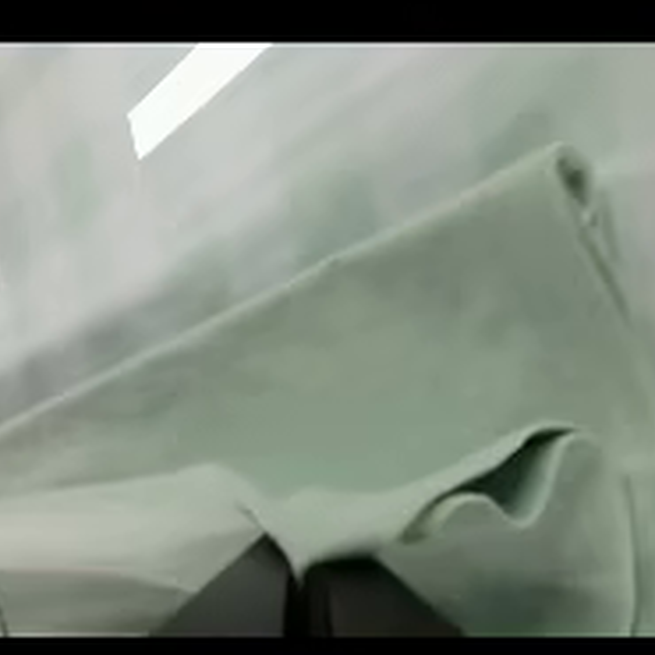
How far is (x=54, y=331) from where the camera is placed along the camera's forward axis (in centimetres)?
41.5

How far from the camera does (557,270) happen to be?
21.6 centimetres

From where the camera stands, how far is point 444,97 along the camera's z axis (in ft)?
0.794

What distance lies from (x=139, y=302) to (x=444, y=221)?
0.562 feet

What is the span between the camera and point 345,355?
10.38 inches

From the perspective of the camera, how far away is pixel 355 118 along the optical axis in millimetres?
266

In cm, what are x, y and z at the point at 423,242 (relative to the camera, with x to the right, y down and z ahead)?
(2.8, -2.4, 23.9)

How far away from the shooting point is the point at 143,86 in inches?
13.69

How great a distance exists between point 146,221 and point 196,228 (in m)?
0.035

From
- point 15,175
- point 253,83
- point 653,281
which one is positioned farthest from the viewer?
point 15,175

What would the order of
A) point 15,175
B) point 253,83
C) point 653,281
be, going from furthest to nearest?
point 15,175 → point 253,83 → point 653,281

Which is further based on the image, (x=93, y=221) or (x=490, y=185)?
(x=93, y=221)

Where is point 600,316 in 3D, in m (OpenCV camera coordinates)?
(0.069, -0.003, 0.211)

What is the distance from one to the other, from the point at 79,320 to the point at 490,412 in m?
0.236

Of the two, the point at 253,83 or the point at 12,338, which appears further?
the point at 12,338

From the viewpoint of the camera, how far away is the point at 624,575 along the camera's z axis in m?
0.205

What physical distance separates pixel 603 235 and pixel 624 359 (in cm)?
3.2

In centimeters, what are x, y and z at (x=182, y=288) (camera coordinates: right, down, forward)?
(-6.0, -1.6, 33.7)

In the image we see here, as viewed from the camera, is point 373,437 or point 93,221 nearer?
point 373,437

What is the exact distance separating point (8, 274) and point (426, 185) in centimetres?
29.1

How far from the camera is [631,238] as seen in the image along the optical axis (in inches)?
8.08

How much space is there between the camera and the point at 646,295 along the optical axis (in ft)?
0.666
